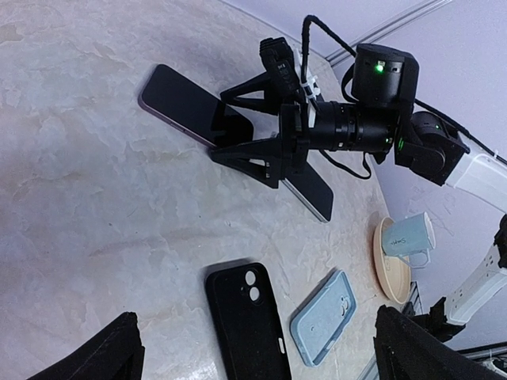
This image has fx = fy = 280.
Tell the distance of the fingers tips to the black phone case located at (247, 324).

roughly 7.1 inches

